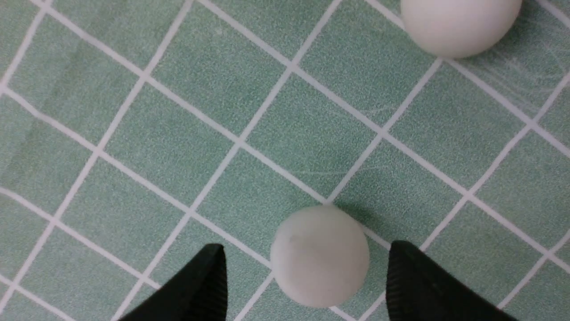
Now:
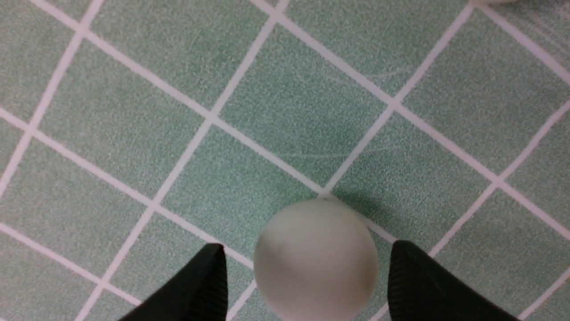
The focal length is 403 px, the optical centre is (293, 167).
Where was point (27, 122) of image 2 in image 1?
[96, 145]
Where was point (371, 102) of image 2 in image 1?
[364, 131]
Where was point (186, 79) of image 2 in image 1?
[221, 112]
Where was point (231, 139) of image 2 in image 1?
[254, 159]
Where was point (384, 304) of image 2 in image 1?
[377, 298]
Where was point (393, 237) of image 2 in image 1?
[384, 240]
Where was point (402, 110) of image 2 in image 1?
[389, 137]
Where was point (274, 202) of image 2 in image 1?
[287, 211]
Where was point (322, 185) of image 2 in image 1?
[326, 197]
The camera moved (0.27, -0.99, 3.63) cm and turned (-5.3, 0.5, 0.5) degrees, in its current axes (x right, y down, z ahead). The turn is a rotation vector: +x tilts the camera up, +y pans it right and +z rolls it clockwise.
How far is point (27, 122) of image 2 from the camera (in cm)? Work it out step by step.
Match in image 1: (96, 145)
Lens distortion: small
Without the rotation = (96, 145) rotated by (5.3, -0.5, -0.5) degrees = (89, 109)
Disparity in x = 89 - 27 = 62 px
Pixels from centre = 89 - 293 = -204 px
Depth = (focal length · move right - pixels from centre · move ahead) / disparity = (403 · 0.27 - (-204) · 3.63) / 62 = (108.81 - (-740.52)) / 62 = 849.33 / 62 = 13.7 cm
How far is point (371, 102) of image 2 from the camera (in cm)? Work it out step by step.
Match in image 1: (364, 131)
Lens distortion: small
Without the rotation = (364, 131) rotated by (5.3, -0.5, -0.5) degrees = (361, 92)
Disparity in x = 361 - 371 = -10 px
Pixels from centre = 361 - 293 = 68 px
Depth = (focal length · move right - pixels from centre · move ahead) / disparity = (403 · 0.27 - 68 · 3.63) / (-10) = (108.81 - 246.84) / (-10) = -138.03 / (-10) = 13.8 cm
